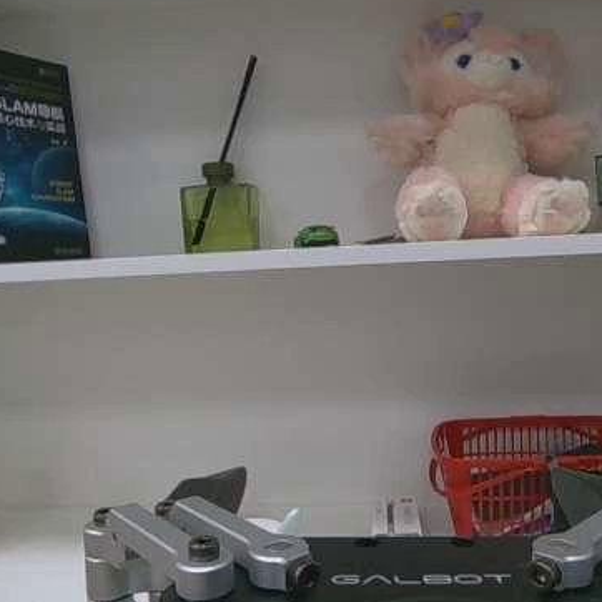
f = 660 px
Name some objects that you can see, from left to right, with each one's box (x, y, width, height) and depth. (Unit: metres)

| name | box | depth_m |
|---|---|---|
| green glass bottle | [180, 161, 79, 92] | 0.835 |
| small green object | [294, 225, 45, 23] | 0.671 |
| pink plush toy | [371, 13, 219, 228] | 0.726 |

